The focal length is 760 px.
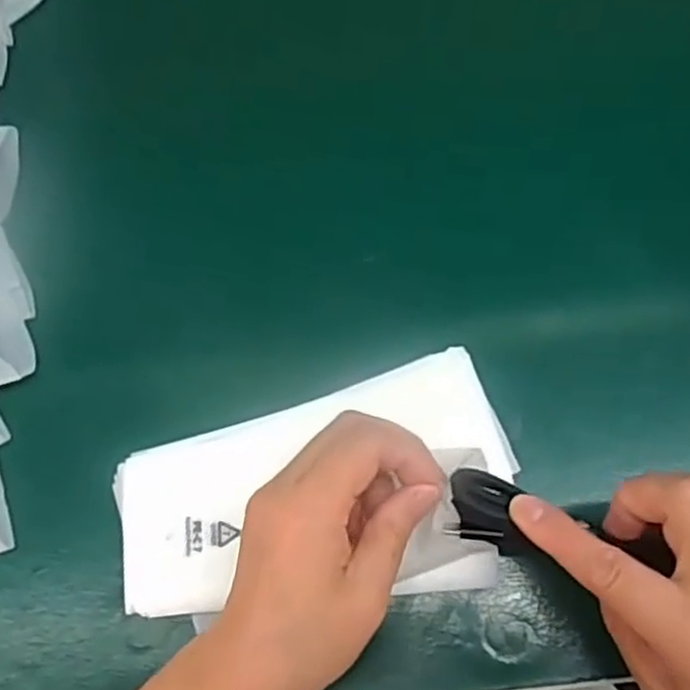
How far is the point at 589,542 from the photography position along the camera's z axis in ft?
0.909

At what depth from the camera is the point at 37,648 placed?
1.173 feet

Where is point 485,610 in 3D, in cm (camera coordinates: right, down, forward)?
(6.5, 12.4, 33.4)

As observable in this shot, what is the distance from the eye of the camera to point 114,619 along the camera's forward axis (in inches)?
14.07

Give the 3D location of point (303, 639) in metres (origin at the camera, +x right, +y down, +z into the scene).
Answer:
(-0.015, 0.112, 0.274)

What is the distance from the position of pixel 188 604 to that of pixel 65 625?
6.6cm

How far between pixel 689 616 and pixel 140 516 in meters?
0.241

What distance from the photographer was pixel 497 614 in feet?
1.093

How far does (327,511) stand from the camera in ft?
0.924

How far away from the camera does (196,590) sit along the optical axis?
1.133 ft

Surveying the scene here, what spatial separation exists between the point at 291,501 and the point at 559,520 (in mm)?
105

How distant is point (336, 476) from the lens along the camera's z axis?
0.287 m

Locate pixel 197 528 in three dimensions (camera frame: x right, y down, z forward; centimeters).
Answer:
(-6.9, 8.9, 35.3)

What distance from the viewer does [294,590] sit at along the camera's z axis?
27.4 cm

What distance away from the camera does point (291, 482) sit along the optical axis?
0.295 meters

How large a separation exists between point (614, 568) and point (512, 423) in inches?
4.31
